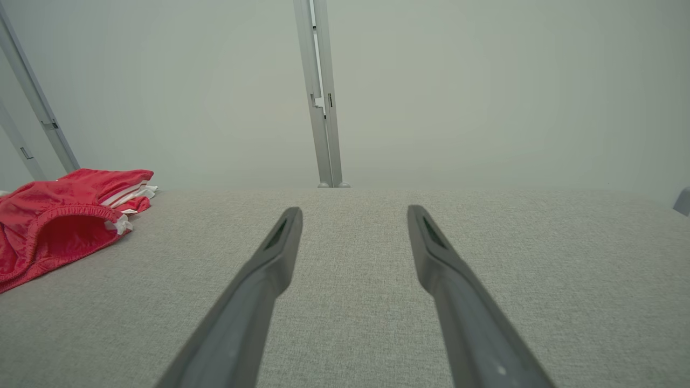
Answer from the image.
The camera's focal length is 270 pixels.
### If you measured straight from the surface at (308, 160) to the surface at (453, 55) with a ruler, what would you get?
470 mm

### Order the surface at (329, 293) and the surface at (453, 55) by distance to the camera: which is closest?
the surface at (329, 293)

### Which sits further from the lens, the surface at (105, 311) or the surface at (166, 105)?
the surface at (166, 105)

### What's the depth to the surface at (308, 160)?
809 mm

